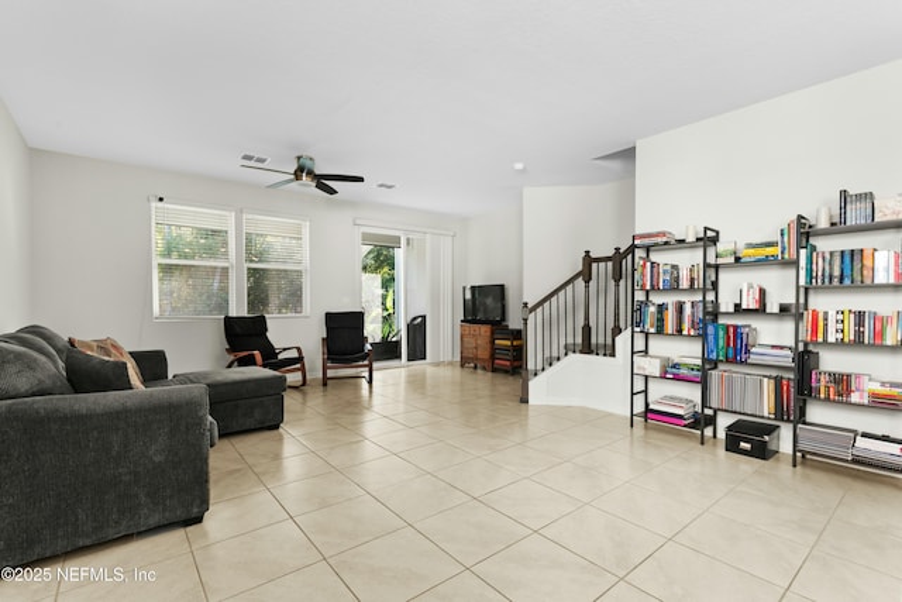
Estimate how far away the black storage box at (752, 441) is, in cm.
316.8
